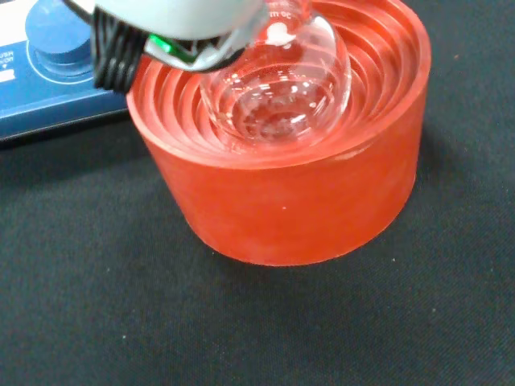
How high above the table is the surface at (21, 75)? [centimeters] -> It's 3 cm up.
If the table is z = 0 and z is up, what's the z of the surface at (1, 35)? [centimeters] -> It's 4 cm up.
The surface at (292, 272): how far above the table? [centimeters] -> Its height is 0 cm.
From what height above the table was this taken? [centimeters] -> The camera is at 14 cm.
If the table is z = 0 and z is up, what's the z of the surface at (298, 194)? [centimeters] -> It's 4 cm up.
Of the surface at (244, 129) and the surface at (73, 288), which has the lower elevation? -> The surface at (73, 288) is lower.
